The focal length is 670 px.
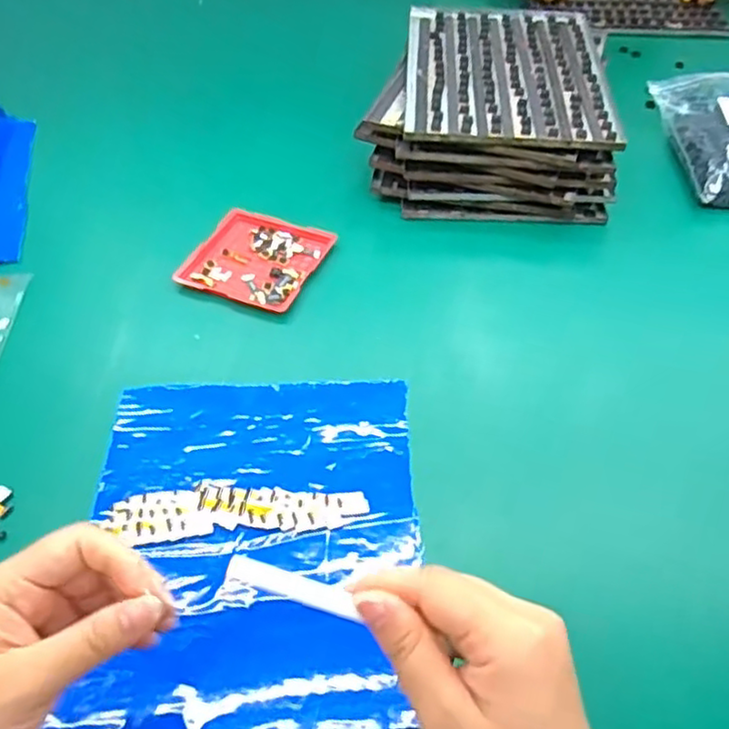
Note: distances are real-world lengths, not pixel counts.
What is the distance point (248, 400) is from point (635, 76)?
1.994 feet

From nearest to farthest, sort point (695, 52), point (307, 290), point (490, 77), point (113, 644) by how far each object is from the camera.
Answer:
1. point (113, 644)
2. point (307, 290)
3. point (490, 77)
4. point (695, 52)

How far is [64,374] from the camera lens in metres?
0.474

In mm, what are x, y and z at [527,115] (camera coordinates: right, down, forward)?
(140, -212, 581)

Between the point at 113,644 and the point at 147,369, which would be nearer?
the point at 113,644

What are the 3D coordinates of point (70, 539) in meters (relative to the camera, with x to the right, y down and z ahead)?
(-0.118, 0.071, 0.269)

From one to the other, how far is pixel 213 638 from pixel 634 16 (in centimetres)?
89.7

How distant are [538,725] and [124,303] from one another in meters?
0.431

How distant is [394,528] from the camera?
0.391 meters

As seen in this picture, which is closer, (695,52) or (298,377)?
(298,377)

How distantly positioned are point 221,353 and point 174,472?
0.340 feet

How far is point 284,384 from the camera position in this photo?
1.531 feet

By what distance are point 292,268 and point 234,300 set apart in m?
0.055

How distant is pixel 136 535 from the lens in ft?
1.271

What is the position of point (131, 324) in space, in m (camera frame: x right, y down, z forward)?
(-0.176, -0.029, 0.512)

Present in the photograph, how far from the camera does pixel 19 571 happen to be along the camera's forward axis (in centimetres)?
26.2

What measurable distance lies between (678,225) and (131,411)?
0.481 meters

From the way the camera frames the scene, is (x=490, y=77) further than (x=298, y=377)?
Yes

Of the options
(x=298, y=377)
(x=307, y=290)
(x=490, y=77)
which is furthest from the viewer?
(x=490, y=77)

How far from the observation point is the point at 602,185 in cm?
58.5

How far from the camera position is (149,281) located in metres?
0.547

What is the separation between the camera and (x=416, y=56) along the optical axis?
646 millimetres

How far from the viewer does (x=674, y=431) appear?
1.409 feet
